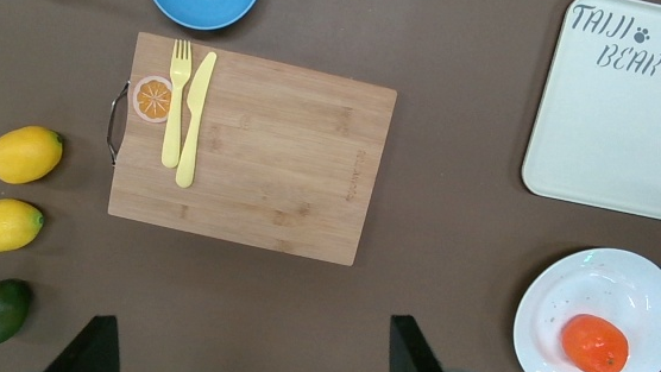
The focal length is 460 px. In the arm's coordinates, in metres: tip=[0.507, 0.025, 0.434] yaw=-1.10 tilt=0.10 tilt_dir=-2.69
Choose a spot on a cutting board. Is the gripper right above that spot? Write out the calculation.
Cutting board: at (293, 137)
Going straight down, the gripper lands at: (277, 138)
Gap right in the image ~ 0.020 m
Gap up in the image ~ 0.001 m
Image right, in the arm's axes = (cos(yaw), sin(yaw)) = (cos(-1.10), sin(-1.10)) = (0.454, -0.891)
Image up, in the arm's axes = (-sin(yaw), cos(yaw)) = (0.891, 0.454)
Move = gap right * image right + gap up * image up = 0.020 * (0.454, -0.891) + 0.001 * (0.891, 0.454) = (0.010, -0.017) m
Target = tip + move = (0.507, 0.025) + (0.010, -0.017) = (0.517, 0.008) m
Distance to move = sqrt(0.010**2 + (-0.017)**2) = 0.01972 m
Lined up (within 0.02 m)? 0.01972 < 0.02, so yes
